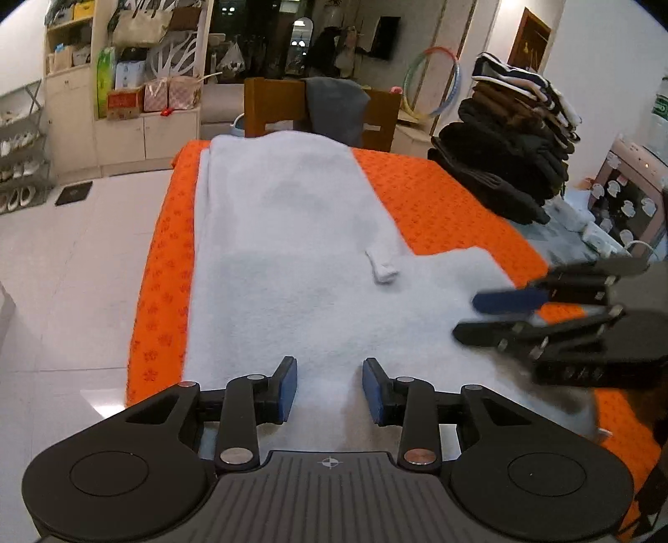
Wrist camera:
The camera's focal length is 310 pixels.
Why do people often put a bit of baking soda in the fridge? It helps absorb unpleasant smells.
Quick one: the pale blue fleece garment at pixel x=284, y=234 or the wooden chair at pixel x=272, y=109, which is farther out from the camera? wooden chair
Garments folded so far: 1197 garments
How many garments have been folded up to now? 1197 garments
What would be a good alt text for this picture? Black gripper jaws reach toward a pale piece of fabric spread on a covered table in a home.
What's the distance between the wooden chair at pixel x=272, y=109 and the spot at x=388, y=230 (millimetres)? Leave out the unit. 442
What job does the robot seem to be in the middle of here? Folding laundry
Depth-wise, which is further back, the grey garment at pixel x=336, y=109 or the orange patterned cloth at pixel x=439, y=201? grey garment
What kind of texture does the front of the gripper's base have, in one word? Ribbed
